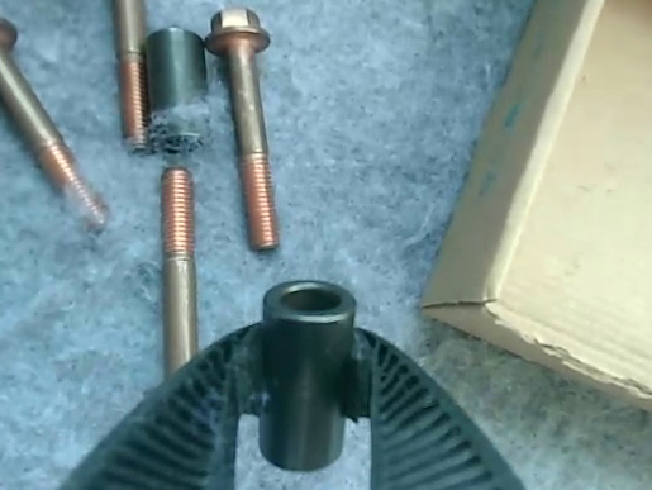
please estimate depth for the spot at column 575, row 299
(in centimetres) 19.2 centimetres.
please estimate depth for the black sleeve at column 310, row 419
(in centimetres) 12.0 centimetres.
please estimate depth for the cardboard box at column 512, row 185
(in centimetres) 14.5 centimetres.
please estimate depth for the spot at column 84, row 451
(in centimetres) 16.5 centimetres.
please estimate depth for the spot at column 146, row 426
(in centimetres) 9.2 centimetres.
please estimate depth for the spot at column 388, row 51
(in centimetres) 19.8 centimetres.
